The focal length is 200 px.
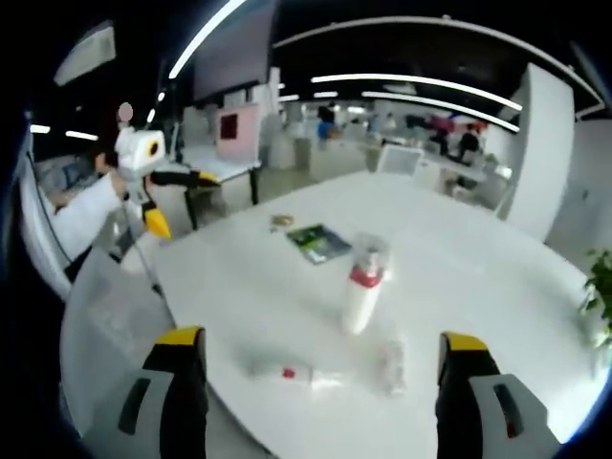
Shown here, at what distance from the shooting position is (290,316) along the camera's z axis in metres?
0.330

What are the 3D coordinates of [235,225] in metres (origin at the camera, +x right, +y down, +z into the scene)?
(-0.256, -0.044, 0.590)

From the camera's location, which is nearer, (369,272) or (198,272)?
(369,272)

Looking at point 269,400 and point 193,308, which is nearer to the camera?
point 269,400

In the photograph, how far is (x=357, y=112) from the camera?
406.1cm

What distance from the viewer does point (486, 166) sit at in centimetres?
253.8

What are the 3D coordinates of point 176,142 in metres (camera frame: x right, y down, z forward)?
(-0.992, -0.679, 1.039)

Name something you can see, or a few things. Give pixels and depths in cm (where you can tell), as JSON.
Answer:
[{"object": "grey mesh chair", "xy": [111, 306]}, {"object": "dark green packet", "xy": [316, 242], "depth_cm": 51.9}]

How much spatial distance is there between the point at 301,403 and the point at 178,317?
270mm

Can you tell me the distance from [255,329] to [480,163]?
3998 millimetres

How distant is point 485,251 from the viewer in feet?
1.684

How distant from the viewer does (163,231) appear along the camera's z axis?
19.7 centimetres

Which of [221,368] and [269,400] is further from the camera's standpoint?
[221,368]

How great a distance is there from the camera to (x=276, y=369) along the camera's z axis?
22.5 cm

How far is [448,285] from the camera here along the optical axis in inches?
15.48

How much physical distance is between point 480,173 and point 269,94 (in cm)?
426.3

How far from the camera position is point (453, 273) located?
428 mm

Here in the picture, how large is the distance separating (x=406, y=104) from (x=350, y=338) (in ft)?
16.188
